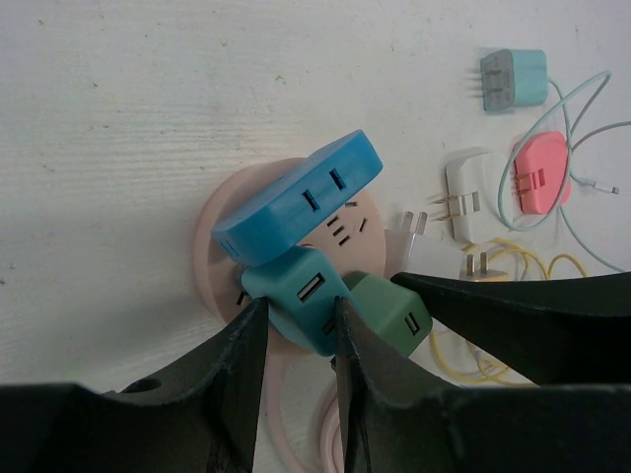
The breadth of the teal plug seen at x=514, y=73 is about 48 millimeters.
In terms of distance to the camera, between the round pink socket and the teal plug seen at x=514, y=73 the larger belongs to the teal plug.
